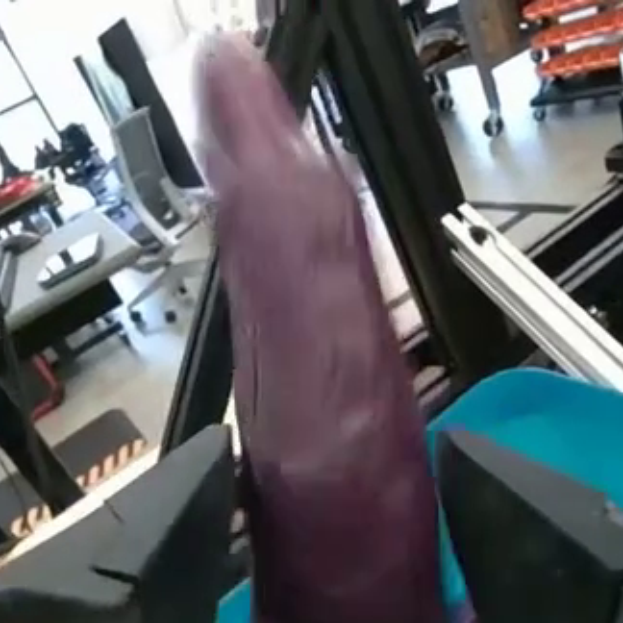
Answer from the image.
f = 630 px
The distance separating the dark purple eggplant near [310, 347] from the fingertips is 3.4 cm.
